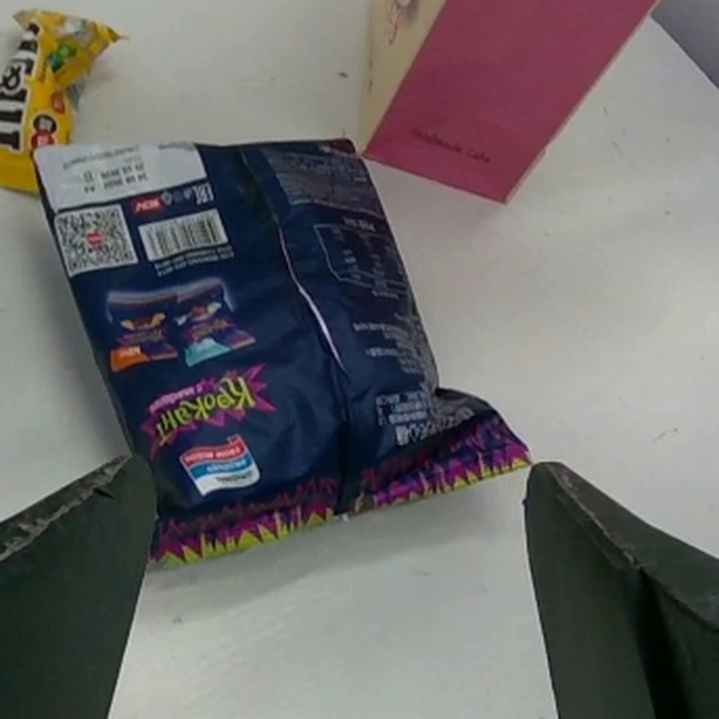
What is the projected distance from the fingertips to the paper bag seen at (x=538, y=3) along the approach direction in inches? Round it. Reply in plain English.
To be level with the paper bag seen at (x=538, y=3), the gripper must still advance 14 in.
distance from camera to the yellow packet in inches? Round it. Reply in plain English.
Relative to the camera, the yellow packet sits at a depth of 17 in.
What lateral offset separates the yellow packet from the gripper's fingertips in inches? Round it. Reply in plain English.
Relative to the jaws, the side-to-side position of the yellow packet is 7 in left.
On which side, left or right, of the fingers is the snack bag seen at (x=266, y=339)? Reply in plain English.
In this image, the snack bag seen at (x=266, y=339) sits on the gripper's left.
